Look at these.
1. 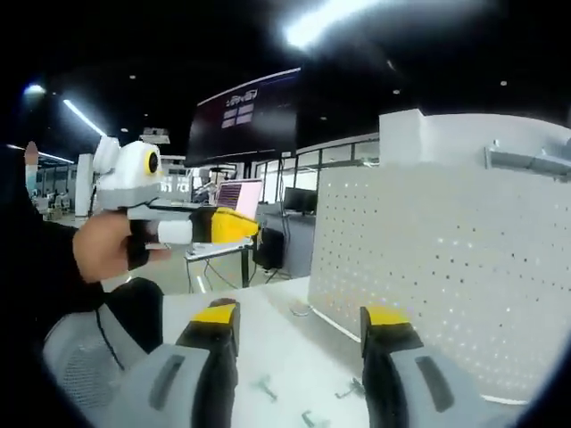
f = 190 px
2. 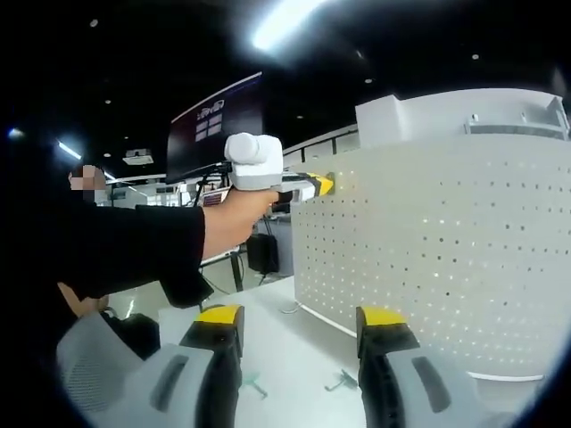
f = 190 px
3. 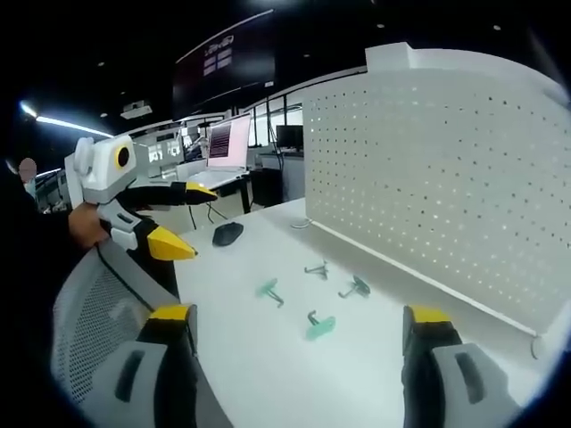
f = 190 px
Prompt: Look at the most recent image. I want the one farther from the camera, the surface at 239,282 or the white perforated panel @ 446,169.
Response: The surface at 239,282.

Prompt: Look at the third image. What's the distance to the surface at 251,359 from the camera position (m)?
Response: 0.19 metres.

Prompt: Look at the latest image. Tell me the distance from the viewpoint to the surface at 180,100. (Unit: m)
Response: 0.63 metres.

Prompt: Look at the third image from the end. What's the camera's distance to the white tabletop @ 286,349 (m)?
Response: 0.31 metres.

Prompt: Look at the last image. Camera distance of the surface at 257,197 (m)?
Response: 2.83 metres.

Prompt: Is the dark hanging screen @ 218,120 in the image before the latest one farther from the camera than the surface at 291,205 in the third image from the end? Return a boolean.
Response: False

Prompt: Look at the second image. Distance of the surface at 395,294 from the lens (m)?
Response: 0.26 metres.

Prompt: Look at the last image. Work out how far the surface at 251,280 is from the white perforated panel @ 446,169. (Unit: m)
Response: 0.38 metres.

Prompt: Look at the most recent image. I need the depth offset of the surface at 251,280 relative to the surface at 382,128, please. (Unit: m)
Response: 0.05 metres.

